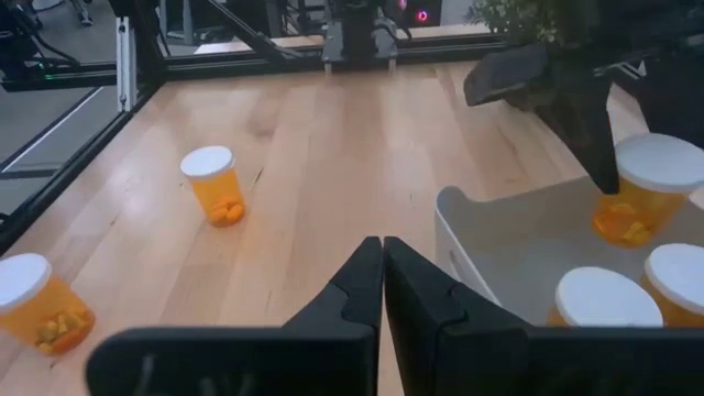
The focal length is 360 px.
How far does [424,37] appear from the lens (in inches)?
24.93

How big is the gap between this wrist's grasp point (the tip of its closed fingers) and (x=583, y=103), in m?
0.19

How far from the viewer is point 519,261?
286 mm

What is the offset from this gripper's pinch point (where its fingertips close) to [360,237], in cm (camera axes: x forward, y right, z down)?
(21.0, 0.0, 1.6)

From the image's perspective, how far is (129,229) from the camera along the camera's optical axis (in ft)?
1.14

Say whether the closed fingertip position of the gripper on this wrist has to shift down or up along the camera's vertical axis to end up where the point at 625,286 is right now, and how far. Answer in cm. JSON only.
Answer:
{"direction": "down", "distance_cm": 2.9}

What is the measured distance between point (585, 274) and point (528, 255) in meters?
0.10

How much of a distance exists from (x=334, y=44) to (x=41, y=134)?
2690 mm

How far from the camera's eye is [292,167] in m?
0.41

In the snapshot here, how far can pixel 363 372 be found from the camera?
0.116 feet

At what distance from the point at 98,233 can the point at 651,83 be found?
0.48 metres

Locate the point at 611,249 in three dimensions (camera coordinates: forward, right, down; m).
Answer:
(0.288, 0.215, 0.042)

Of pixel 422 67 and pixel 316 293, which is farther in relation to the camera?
pixel 422 67

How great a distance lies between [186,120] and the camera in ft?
1.68

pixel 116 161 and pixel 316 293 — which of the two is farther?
pixel 116 161

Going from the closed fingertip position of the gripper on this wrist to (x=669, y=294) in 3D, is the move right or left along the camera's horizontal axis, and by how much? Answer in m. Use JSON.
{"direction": "right", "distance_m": 0.167}

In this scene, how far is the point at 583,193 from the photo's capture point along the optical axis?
299 mm

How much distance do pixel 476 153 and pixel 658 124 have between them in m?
0.17

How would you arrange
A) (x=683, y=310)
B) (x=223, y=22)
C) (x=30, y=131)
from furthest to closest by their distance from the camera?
(x=30, y=131) → (x=223, y=22) → (x=683, y=310)

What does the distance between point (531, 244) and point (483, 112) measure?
0.739 feet

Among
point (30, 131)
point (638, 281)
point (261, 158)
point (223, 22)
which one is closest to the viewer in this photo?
point (638, 281)

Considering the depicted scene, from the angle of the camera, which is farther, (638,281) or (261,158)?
(261,158)

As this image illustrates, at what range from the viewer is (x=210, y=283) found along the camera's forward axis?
0.959ft

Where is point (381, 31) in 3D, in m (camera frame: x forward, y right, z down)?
(0.604, 0.055, -0.285)

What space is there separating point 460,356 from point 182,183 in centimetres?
40.2

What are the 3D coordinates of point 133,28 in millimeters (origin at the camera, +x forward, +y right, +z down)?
(564, -345, -273)

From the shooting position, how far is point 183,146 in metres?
0.46
